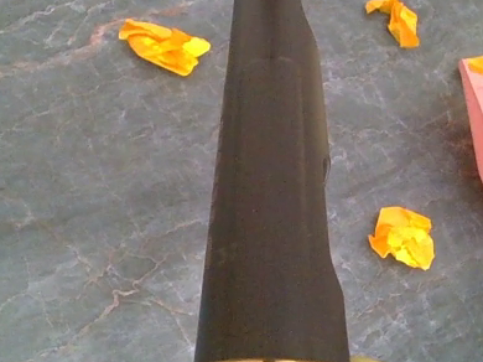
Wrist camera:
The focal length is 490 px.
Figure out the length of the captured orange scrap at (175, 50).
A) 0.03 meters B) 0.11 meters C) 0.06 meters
C
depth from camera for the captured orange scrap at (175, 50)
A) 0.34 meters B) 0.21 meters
A
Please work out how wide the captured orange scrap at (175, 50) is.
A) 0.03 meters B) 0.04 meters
A
